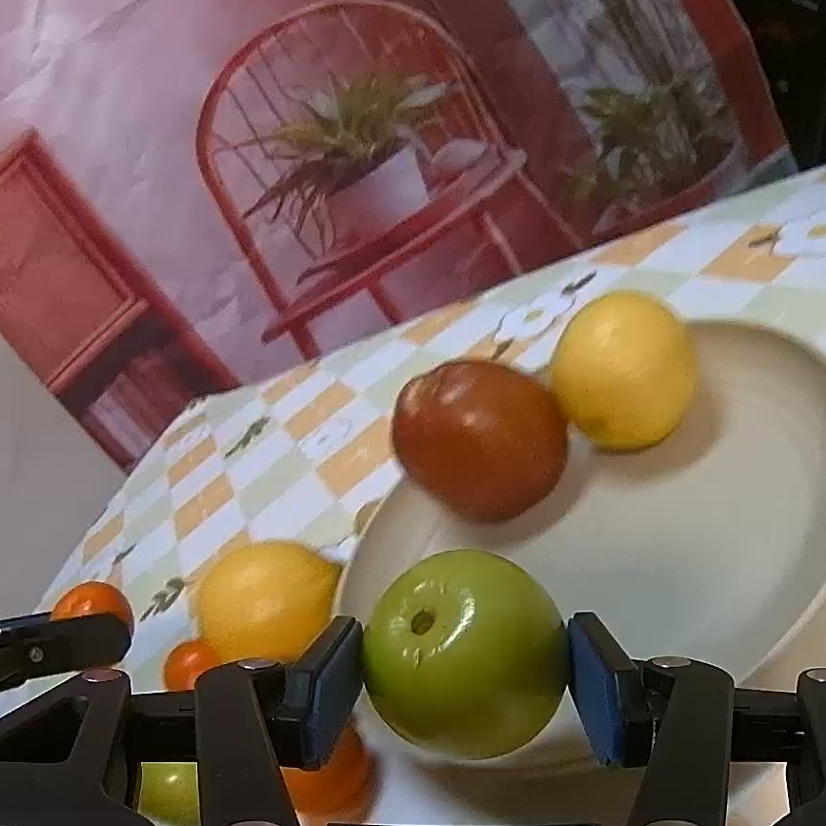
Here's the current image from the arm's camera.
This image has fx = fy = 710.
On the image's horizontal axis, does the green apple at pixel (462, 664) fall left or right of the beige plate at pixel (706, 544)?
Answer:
left
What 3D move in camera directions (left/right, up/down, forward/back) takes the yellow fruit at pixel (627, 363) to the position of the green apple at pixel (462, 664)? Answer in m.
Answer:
left: 0.056, down: 0.069, back: 0.117
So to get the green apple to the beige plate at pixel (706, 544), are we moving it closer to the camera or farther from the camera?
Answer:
farther
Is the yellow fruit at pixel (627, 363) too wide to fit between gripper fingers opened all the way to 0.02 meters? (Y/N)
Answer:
Y
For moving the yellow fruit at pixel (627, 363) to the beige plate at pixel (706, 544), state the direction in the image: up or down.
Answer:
down
